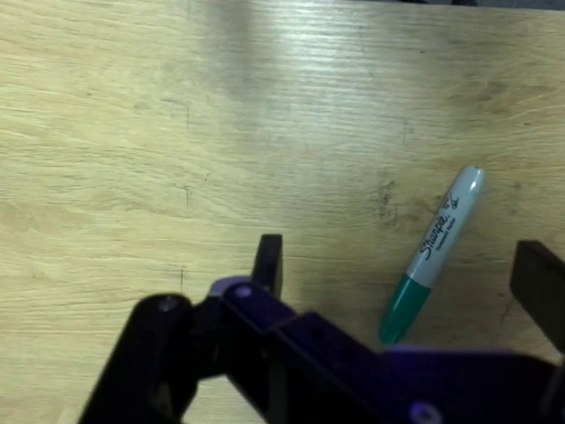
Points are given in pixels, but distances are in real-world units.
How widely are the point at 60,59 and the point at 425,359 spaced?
324 mm

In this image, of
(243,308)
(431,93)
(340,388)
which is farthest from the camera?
(431,93)

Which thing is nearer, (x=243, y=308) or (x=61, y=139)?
(x=243, y=308)

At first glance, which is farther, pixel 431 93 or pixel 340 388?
pixel 431 93

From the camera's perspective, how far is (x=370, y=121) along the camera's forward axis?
296 mm

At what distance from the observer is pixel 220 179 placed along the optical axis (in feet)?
1.04

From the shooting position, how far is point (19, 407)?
14.90 inches

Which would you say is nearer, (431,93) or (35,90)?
(431,93)

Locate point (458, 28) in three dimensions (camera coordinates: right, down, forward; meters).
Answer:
(0.116, -0.121, 0.279)

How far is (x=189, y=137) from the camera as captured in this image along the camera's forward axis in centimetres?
31.3

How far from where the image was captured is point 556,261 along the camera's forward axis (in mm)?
132

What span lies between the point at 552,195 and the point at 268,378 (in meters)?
0.27

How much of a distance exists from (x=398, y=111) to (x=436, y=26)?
6.0cm

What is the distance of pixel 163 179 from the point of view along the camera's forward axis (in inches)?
12.66

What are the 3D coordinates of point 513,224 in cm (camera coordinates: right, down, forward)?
(16.4, 0.9, 29.7)

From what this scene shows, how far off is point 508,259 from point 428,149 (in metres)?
0.10

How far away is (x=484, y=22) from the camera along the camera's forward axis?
277 millimetres

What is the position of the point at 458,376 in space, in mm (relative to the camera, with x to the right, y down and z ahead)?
(36, 34, 87)

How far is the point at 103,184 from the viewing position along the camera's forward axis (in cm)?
32.9

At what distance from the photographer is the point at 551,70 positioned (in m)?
0.28

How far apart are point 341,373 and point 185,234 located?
0.26 meters

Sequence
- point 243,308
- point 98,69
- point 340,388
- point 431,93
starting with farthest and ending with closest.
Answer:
1. point 98,69
2. point 431,93
3. point 243,308
4. point 340,388

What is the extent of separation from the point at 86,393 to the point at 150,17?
0.983ft
